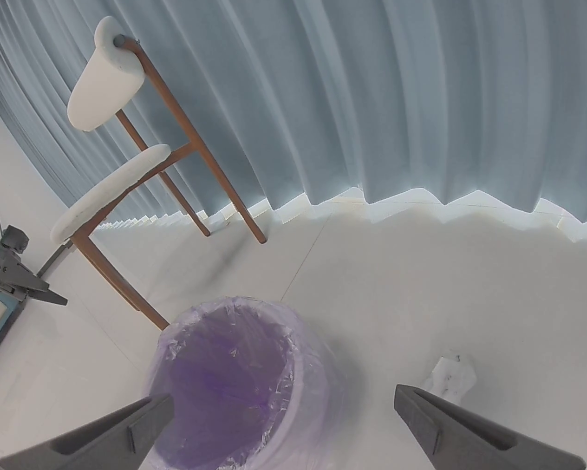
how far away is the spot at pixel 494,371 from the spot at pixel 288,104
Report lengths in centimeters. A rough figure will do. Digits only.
76
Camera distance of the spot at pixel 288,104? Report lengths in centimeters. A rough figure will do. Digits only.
63
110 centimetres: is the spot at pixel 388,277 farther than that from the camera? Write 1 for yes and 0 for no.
0
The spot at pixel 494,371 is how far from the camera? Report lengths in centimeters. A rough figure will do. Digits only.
29
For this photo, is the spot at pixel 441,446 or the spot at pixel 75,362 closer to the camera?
spot at pixel 441,446
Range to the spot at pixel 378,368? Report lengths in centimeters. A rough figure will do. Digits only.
38
